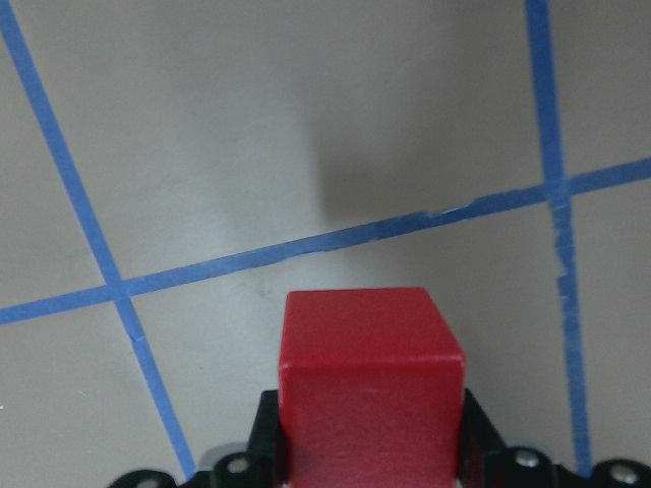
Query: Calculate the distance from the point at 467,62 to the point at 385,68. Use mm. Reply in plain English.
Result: In the real scene, the point at 467,62 and the point at 385,68 are separated by 38 millimetres, point to point.
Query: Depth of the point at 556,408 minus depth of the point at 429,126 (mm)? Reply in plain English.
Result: With the point at 429,126 set to zero depth, the point at 556,408 sits at 44 millimetres.
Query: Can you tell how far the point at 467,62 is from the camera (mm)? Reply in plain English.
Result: The distance between the lens and the point at 467,62 is 218 millimetres.
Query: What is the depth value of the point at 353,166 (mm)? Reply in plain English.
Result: The depth of the point at 353,166 is 236 millimetres.
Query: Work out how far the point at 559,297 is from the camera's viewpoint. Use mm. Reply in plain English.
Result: The point at 559,297 appears at a camera distance of 251 millimetres.
